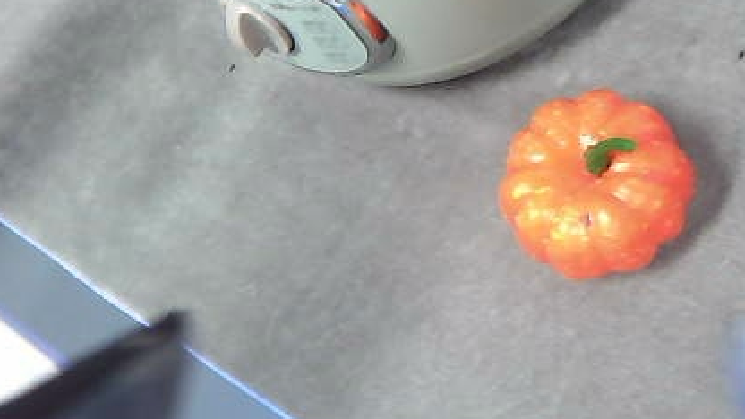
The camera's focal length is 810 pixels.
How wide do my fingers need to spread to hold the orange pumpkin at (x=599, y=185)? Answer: 3.0 inches
